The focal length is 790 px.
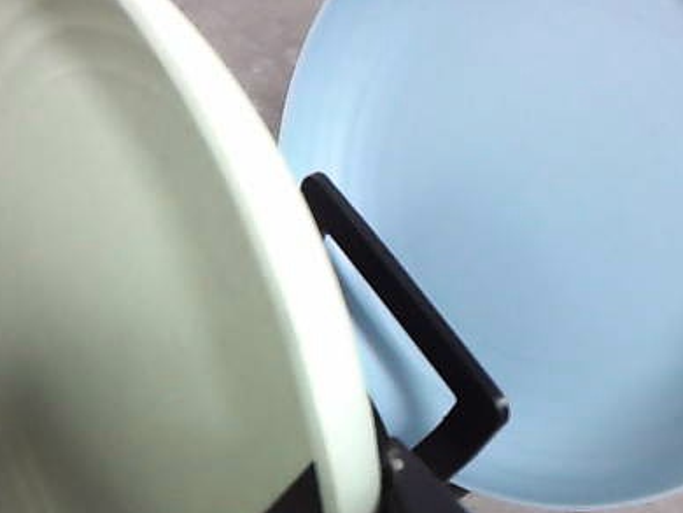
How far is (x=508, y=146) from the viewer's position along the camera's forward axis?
27.6 cm

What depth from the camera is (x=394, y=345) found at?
29.1 cm

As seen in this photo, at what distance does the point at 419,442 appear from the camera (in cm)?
27.4

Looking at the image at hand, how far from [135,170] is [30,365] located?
0.076 metres

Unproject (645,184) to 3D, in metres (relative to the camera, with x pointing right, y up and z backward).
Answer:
(0.095, 0.022, -0.248)

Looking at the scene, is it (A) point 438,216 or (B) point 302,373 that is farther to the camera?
(A) point 438,216

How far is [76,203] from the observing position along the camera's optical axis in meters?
0.172

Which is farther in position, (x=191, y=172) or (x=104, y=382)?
(x=104, y=382)

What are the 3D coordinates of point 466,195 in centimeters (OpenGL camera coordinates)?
(4.5, 2.2, -28.6)

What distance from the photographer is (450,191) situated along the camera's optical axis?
0.289 m

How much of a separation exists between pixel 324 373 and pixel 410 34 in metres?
0.220

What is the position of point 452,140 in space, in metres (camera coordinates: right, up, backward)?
(0.040, 0.042, -0.289)

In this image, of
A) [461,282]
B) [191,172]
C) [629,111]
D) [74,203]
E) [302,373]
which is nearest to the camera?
[302,373]

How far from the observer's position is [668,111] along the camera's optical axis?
0.795 ft

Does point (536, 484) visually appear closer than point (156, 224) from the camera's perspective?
No

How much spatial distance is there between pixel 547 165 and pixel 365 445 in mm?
187

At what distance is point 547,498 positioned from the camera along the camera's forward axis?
0.816 ft

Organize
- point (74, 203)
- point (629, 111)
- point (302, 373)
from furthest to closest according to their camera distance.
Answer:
point (629, 111)
point (74, 203)
point (302, 373)

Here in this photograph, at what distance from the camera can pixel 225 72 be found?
0.111m

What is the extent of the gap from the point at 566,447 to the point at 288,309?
19.7 centimetres

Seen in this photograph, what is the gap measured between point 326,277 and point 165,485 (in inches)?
3.57

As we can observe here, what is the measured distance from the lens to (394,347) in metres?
0.291

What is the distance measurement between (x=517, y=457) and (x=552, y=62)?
134 mm
